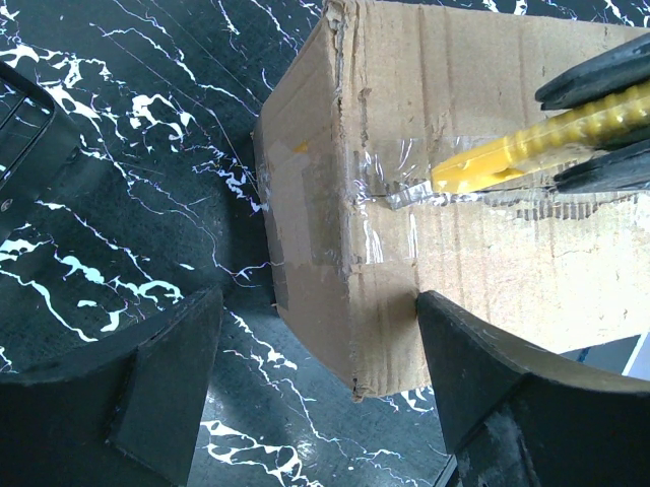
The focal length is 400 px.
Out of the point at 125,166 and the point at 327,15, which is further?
the point at 125,166

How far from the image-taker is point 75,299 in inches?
10.46

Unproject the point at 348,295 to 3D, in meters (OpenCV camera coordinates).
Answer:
(0.008, 0.018, 0.144)

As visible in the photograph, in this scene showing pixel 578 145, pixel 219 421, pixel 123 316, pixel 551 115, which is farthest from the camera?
pixel 219 421

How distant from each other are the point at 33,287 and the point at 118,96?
0.463 ft

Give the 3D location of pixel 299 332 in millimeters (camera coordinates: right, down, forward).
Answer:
(-16, 51, 236)

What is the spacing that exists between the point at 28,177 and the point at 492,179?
0.769ft

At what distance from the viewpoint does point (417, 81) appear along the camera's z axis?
5.85 inches

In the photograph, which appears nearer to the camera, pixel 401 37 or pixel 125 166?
pixel 401 37

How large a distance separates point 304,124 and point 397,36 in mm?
51

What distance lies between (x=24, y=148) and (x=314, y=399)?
0.269 metres

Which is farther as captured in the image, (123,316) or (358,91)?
(123,316)

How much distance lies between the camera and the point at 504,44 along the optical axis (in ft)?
0.528

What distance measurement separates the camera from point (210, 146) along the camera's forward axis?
0.964 feet

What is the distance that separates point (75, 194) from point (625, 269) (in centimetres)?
32.3

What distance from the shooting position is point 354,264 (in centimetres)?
14.3

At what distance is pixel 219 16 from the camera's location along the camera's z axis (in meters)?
0.295

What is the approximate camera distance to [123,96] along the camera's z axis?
0.901 ft

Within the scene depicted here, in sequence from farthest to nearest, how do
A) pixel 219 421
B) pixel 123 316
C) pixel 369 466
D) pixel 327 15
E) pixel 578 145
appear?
pixel 369 466, pixel 219 421, pixel 123 316, pixel 327 15, pixel 578 145

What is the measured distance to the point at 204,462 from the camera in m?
0.293

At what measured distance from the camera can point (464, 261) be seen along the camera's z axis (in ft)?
0.512

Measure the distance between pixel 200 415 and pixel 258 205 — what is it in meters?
0.201

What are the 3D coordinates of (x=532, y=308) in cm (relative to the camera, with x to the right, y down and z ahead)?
(8.7, 2.6, 16.7)
